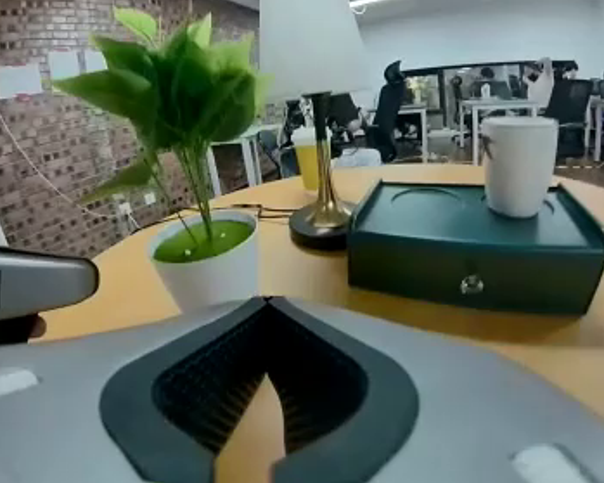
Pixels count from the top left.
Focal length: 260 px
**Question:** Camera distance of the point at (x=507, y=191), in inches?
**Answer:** 8.7 in

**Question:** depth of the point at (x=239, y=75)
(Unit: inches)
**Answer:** 5.9 in

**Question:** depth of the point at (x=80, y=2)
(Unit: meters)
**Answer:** 0.964 m

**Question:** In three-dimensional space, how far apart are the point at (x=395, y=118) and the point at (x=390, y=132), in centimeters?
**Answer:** 14.0 cm

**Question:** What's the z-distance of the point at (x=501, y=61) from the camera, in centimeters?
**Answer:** 321.3 cm

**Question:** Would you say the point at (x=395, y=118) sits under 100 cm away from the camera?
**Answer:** no

